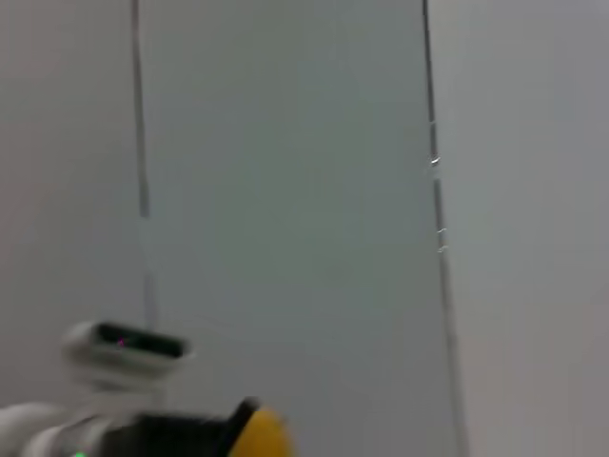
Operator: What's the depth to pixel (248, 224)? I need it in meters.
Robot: 0.721 m
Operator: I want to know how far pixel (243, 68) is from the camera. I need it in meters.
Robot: 0.730 m
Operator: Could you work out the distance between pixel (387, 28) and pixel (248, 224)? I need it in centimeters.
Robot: 33.1 cm
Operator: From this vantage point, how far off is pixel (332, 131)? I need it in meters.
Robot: 0.760 m
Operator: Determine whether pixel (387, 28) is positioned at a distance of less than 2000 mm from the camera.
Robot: yes
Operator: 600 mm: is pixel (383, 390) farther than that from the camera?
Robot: yes
